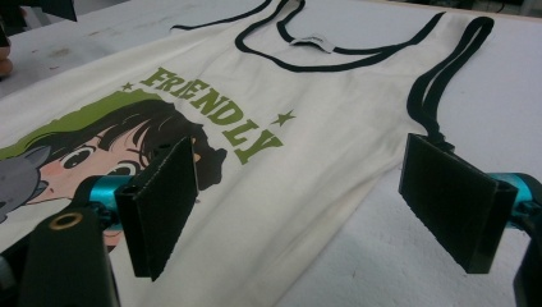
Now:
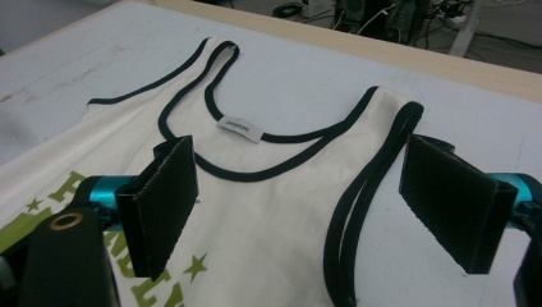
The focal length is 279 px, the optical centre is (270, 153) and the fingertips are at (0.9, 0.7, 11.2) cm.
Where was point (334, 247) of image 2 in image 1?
[416, 108]
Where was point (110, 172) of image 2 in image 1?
[192, 70]
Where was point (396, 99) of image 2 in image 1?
[466, 16]
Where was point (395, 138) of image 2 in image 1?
[466, 46]
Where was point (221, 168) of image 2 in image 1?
[299, 66]
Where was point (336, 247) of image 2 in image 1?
[418, 108]
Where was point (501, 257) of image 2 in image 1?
out of view
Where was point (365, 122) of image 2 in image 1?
[433, 39]
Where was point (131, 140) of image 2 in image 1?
[210, 51]
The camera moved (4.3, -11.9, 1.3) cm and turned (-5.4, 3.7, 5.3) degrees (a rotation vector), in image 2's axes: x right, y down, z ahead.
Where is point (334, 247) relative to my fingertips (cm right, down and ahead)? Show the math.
Same point in image 1: (416, 108)
Lens distortion: small
Without the rotation = (416, 108) rotated by (5.4, -3.7, -5.3) degrees = (391, 70)
Disparity in y = 70 − 247 = -177 px
Pixels from centre = 70 − 153 = -83 px
Depth = (focal length × move down − pixels from centre × move ahead) ÷ disparity = (279 × (-11.9) − (-83) × 1.3) ÷ (-177) = (-3320.1 − (-107.9)) ÷ (-177) = -3212.2 ÷ (-177) = 18.1 cm
Right of the camera = (x − centre x) × depth ÷ focal length = (334 − 270) × 18.1 ÷ 279 = 4.2 cm
Down from the camera = (y − centre y) × depth ÷ focal length = (247 − 153) × 18.1 ÷ 279 = 6.1 cm
From the fingertips = (right, down, depth) − fingertips = (4.2, 6.1, 18.1) − (0.9, 0.7, 11.2) = (3.3, 5.4, 6.9) cm
Between the fingers? no
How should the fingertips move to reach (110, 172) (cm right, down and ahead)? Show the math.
Same point in image 1: (192, 70)
Lens distortion: small
Without the rotation = (192, 70) rotated by (5.4, -3.7, -5.3) degrees = (160, 47)
Disparity in y = 47 − 172 = -125 px
Pixels from centre = 47 − 153 = -106 px
Depth = (focal length × move down − pixels from centre × move ahead) ÷ disparity = (279 × (-11.9) − (-106) × 1.3) ÷ (-125) = (-3320.1 − (-137.8)) ÷ (-125) = -3182.3 ÷ (-125) = 25.5 cm
Right of the camera = (x − centre x) × depth ÷ focal length = (110 − 270) × 25.5 ÷ 279 = -14.6 cm
Down from the camera = (y − centre y) × depth ÷ focal length = (172 − 153) × 25.5 ÷ 279 = 1.7 cm
From the fingertips = (right, down, depth) − fingertips = (-14.6, 1.7, 25.5) − (0.9, 0.7, 11.2) = (-15.5, 1.0, 14.3) cm
Between the fingers? no
